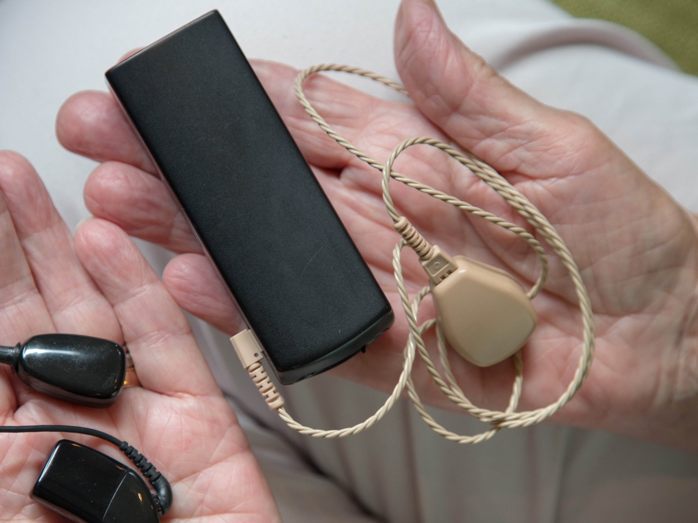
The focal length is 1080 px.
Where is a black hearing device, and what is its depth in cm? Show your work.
Pixel: (250, 199)
Endpoints: (158, 41), (345, 357)
Apparent size = √((345 − 158)² + (357 − 41)²) = 367 px
True size ≈ 9.5 cm
Distance from the camera = focal length × true size ÷ apparent size = 1080 × 9.5 ÷ 367 = 28.0 cm
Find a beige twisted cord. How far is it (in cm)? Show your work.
Pixel: (426, 255)
Endpoints: (383, 76), (493, 436)
Apparent size = √((493 − 383)² + (436 − 76)²) = 376 px
True size ≈ 9.6 cm
Distance from the camera = focal length × true size ÷ apparent size = 1080 × 9.6 ÷ 376 = 27.6 cm
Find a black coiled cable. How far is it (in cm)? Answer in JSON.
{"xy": [11, 359], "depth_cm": 26.6}
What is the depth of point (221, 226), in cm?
27.8
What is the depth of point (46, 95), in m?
0.30
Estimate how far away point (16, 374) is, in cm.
27.6
